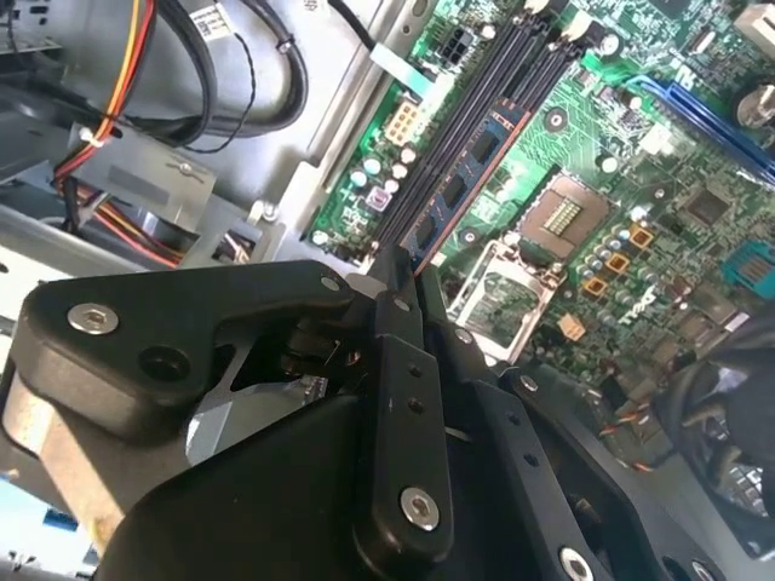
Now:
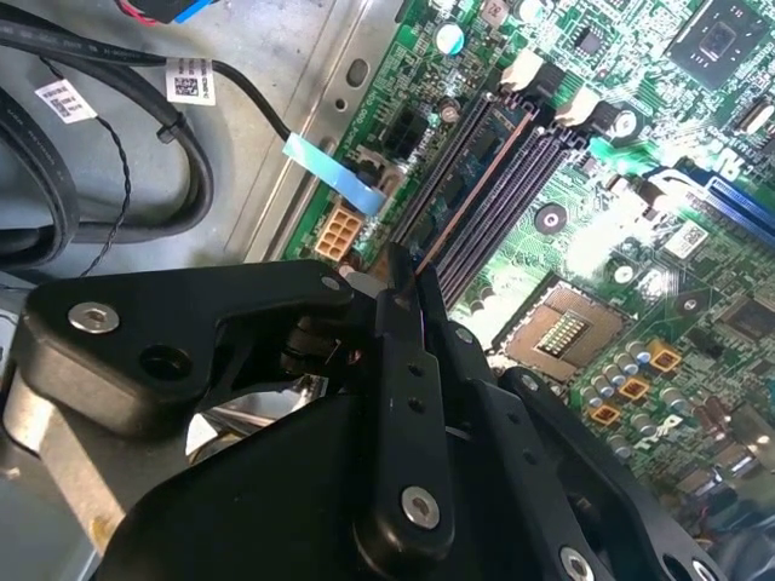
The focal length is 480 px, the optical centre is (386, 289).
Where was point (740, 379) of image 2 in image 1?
[699, 260]
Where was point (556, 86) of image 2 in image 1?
[562, 8]
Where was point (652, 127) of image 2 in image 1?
[629, 48]
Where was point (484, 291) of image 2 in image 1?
[505, 178]
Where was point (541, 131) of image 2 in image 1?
[551, 47]
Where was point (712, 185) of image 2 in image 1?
[672, 90]
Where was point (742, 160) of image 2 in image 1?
[695, 75]
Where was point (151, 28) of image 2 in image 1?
out of view
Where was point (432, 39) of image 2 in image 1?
out of view
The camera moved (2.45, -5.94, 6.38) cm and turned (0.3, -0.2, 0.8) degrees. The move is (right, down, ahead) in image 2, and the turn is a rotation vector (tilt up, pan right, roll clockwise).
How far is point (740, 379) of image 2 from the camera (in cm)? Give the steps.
In image 1: (699, 260)
Lens distortion: small
With the camera's turn undone = (699, 260) rotated by (-0.3, 0.2, -0.8) degrees = (701, 258)
Shift in y = 258 - 379 = -121 px
Pixels from centre = 258 - 289 = -31 px
Depth = (focal length * move down - pixels from centre * move ahead) / shift = (480 * (-5.94) - (-31) * 6.38) / (-121) = (-2851.2 - (-197.78)) / (-121) = -2653.42 / (-121) = 21.9 cm
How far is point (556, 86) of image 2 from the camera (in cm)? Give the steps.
In image 1: (562, 8)
Lens distortion: small
With the camera's turn undone = (562, 8) rotated by (-0.3, 0.2, -0.8) degrees = (559, 9)
Shift in y = 9 - 86 = -77 px
Pixels from centre = 9 - 289 = -280 px
Depth = (focal length * move down - pixels from centre * move ahead) / shift = (480 * (-5.94) - (-280) * 6.38) / (-77) = (-2851.2 - (-1786.4)) / (-77) = -1064.8 / (-77) = 13.8 cm
